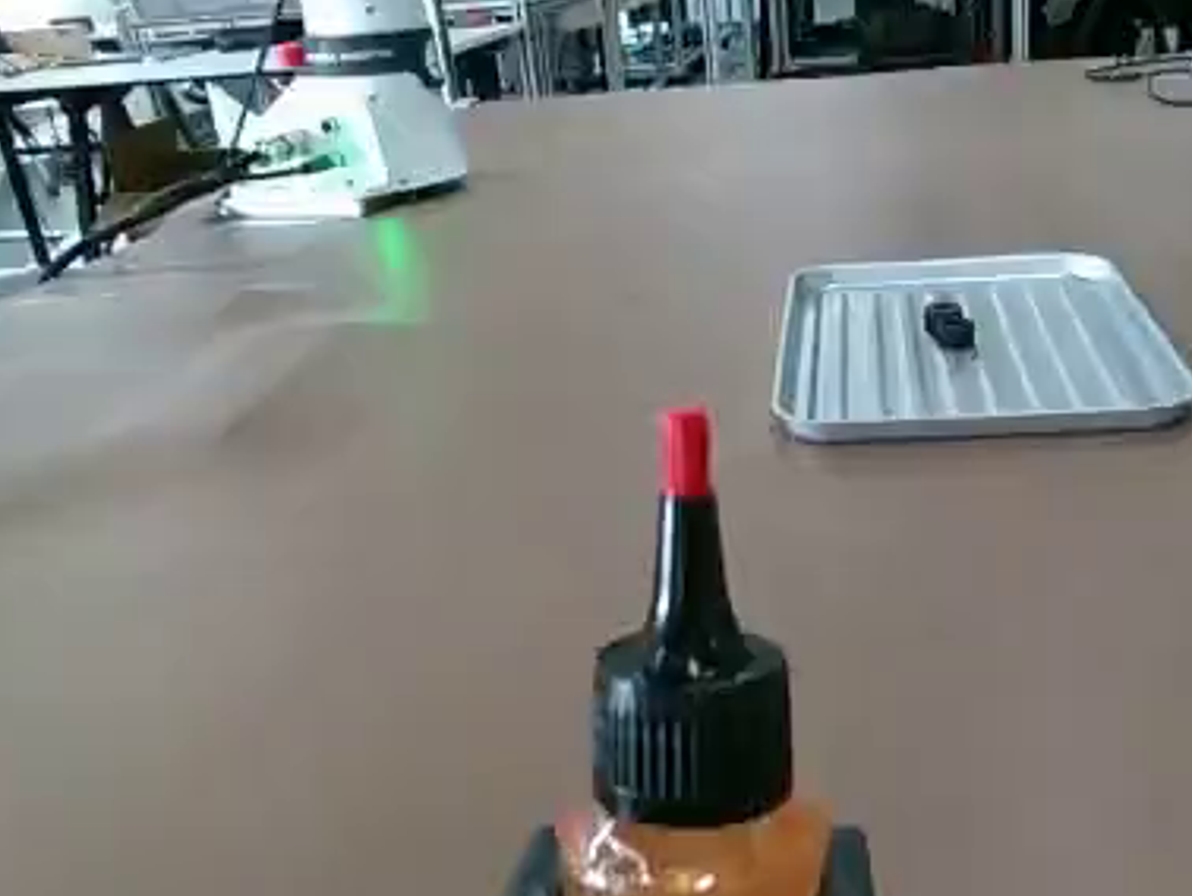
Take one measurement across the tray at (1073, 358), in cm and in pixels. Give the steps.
Actual size ≈ 20.0 cm
Edge pixels: (781, 353), (1169, 338)
Apparent size = √((1169 − 781)² + (353 − 338)²) = 388 px
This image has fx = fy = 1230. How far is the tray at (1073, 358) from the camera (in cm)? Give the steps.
Distance = focal length × actual size / apparent size = 1230 × 20.0 / 388 = 63.4 cm
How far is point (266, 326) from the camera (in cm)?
80.9
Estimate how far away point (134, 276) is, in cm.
97.6
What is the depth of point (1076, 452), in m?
0.538
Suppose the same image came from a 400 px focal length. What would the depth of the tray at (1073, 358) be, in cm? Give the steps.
Distance = focal length × actual size / apparent size = 400 × 20.0 / 388 = 20.6 cm
